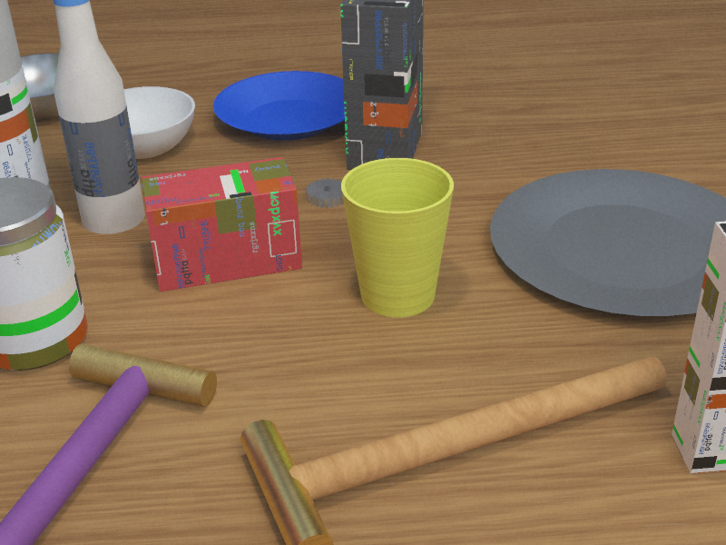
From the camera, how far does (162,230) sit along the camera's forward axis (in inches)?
32.51

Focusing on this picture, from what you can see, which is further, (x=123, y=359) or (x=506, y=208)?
(x=506, y=208)

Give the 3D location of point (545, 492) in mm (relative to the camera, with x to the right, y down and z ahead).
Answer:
(121, 145, 658)

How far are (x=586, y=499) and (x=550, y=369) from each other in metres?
0.132

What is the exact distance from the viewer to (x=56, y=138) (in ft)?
3.634

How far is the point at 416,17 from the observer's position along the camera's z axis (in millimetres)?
982

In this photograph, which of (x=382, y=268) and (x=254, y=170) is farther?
(x=254, y=170)

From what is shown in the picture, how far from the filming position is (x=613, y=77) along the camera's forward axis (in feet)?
3.961

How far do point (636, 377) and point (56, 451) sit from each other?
0.415 meters

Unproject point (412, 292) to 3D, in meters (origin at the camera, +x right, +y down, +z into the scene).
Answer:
(0.040, 0.016, 0.804)

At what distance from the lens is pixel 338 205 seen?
97.0 cm

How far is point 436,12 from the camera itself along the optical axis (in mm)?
1408

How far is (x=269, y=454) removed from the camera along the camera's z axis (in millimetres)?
656

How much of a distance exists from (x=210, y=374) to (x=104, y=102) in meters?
0.287

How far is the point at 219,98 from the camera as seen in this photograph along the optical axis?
1.128m

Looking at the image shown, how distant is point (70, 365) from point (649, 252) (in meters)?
0.500

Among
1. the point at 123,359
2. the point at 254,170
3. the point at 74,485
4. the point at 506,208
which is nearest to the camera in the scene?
the point at 74,485

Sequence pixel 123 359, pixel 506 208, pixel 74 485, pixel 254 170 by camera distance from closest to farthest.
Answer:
pixel 74 485, pixel 123 359, pixel 254 170, pixel 506 208

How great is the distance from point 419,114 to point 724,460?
53.0cm

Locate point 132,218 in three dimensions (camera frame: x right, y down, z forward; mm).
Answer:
(-218, -51, 943)

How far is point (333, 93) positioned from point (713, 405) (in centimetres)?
65.2

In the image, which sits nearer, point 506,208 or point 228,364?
point 228,364

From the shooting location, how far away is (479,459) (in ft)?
2.247
